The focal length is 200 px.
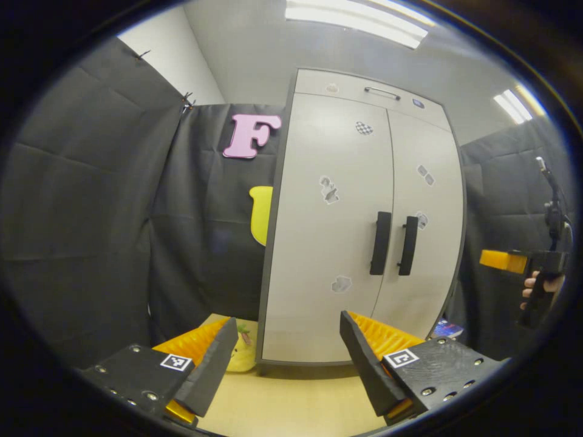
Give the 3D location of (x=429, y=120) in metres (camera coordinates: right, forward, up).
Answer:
(0.460, 0.441, 0.369)

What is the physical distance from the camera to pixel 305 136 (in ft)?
1.428

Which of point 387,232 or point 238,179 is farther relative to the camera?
point 238,179

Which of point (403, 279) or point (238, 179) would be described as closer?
point (403, 279)

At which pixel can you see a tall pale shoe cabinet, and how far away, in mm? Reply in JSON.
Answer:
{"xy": [322, 255], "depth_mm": 424}

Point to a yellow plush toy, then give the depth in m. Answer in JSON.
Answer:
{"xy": [242, 352], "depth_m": 0.469}

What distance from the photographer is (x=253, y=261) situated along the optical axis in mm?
948

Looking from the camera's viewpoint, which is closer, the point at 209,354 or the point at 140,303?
the point at 209,354

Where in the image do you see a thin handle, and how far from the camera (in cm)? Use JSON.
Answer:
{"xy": [381, 92], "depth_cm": 45.2}

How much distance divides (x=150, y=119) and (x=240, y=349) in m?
1.275

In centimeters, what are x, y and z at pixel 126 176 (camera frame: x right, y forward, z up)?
(-74.7, 62.7, 22.4)

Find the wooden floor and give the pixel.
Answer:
(286, 401)

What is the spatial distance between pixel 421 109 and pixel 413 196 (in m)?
0.380

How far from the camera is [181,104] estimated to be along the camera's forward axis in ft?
3.203

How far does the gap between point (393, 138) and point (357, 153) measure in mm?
138

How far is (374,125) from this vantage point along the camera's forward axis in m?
0.442

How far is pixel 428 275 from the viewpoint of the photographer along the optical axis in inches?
16.92

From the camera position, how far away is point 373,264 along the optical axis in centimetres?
39.3

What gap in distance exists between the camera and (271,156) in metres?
1.050

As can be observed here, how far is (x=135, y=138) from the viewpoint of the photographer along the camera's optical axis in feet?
2.090

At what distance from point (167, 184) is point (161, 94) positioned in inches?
26.57
